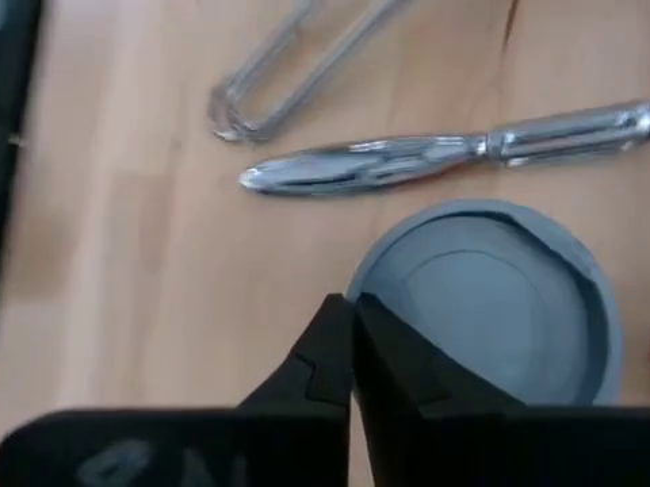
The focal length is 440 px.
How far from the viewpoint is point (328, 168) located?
0.602 feet

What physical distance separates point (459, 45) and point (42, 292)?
22.6 centimetres

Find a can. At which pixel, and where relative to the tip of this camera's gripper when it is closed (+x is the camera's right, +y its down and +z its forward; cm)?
(490, 305), offset (3.7, -0.3, 0.7)

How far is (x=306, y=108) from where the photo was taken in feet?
0.635

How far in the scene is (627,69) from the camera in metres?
0.169

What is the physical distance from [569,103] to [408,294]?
11.3 centimetres

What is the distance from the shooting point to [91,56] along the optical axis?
8.58 inches

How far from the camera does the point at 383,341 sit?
7.9 centimetres

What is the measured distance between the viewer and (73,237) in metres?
0.212

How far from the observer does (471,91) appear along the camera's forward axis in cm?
18.0

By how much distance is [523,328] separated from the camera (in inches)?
4.56

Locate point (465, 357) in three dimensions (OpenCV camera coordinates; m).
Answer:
(0.036, 0.030, 0.115)

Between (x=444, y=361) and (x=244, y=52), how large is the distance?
0.580 feet

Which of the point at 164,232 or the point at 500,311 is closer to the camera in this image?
the point at 500,311

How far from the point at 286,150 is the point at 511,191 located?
94 millimetres

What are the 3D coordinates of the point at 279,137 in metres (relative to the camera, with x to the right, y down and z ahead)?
(-0.020, -0.047, 0.195)

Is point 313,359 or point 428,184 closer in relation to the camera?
point 313,359

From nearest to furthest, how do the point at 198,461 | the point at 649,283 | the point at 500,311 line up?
the point at 198,461, the point at 500,311, the point at 649,283
